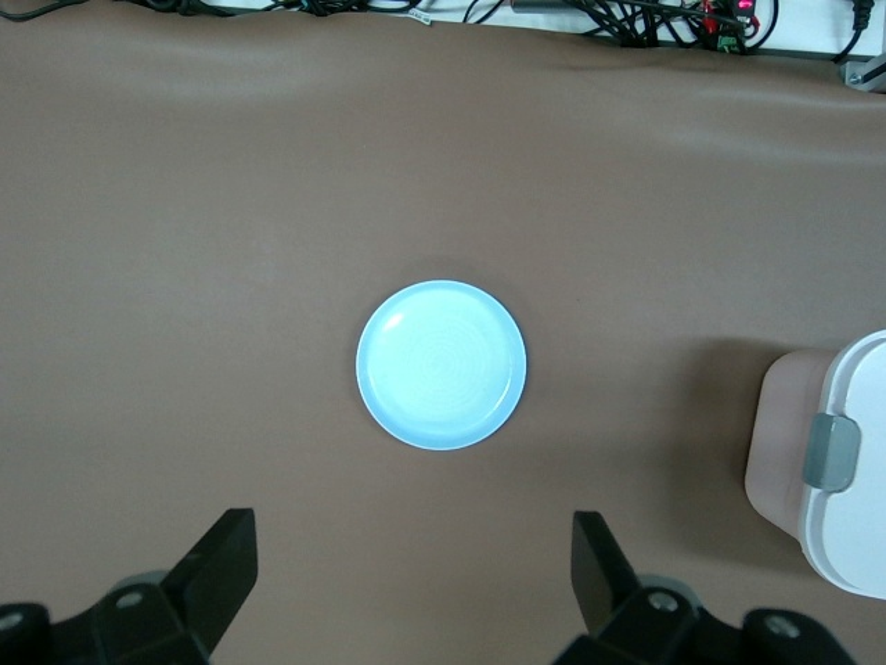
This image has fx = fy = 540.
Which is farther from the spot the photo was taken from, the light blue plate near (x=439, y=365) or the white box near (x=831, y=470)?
the light blue plate
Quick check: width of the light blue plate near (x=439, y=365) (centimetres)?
18.7 centimetres
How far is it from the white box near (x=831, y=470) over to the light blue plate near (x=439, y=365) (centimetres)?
37.7 centimetres
